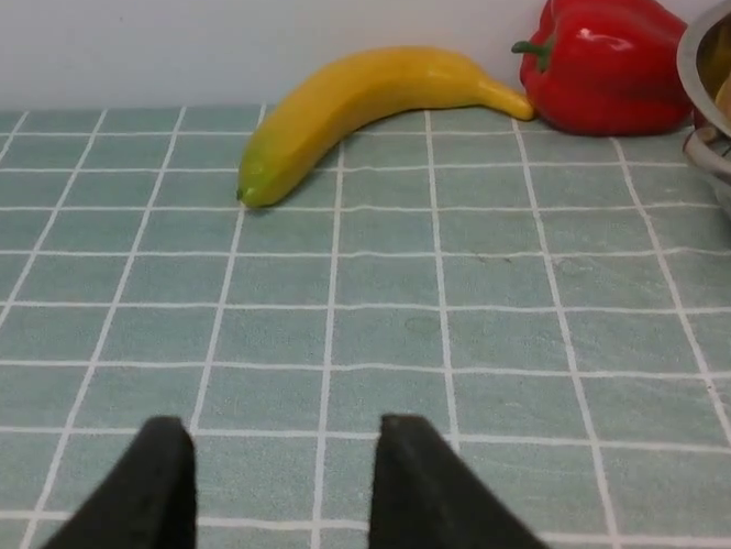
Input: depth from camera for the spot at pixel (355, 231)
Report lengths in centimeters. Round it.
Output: 46 cm
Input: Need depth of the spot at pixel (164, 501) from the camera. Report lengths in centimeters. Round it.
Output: 9 cm
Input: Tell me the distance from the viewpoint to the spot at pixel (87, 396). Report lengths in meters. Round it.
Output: 0.37 m
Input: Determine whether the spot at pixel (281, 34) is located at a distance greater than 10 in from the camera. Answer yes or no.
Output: Yes
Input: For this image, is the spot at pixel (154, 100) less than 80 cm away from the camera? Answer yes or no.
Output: Yes
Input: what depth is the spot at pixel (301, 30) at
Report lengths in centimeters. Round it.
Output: 56 cm
